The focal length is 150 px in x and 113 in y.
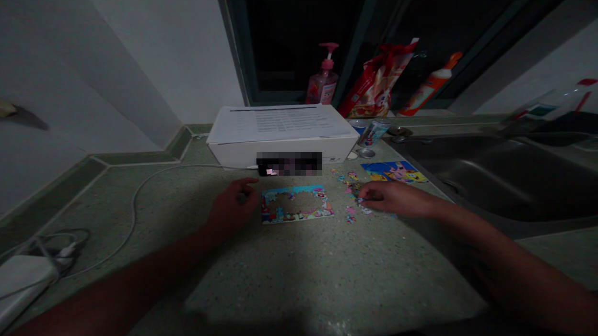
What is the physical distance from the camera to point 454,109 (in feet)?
2.283

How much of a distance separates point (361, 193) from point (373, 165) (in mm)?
162

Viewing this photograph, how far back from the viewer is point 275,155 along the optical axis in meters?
0.371

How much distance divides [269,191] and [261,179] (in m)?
0.054

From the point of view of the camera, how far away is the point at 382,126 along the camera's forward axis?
1.481ft

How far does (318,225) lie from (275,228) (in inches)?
3.37

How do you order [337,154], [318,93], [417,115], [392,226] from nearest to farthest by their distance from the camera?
[392,226]
[337,154]
[318,93]
[417,115]

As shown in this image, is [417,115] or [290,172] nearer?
[290,172]

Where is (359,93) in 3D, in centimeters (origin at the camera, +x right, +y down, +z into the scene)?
(20.0, -32.7, 50.7)

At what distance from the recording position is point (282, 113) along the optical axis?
1.373ft

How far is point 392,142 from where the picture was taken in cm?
55.5

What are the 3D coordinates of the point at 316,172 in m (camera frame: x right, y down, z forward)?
(0.044, 0.017, 0.393)

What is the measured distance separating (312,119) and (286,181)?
226 millimetres

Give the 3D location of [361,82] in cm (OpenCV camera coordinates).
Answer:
(20.0, -36.5, 49.6)

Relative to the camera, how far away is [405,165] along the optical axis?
467mm

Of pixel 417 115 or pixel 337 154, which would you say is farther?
pixel 417 115

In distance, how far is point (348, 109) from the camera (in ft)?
1.870

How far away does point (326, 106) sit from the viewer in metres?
0.468

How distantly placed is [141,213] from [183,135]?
0.311 metres

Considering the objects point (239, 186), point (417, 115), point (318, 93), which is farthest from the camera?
point (417, 115)

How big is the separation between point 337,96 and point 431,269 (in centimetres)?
69.9

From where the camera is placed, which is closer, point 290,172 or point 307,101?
point 290,172

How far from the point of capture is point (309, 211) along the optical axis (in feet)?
1.063
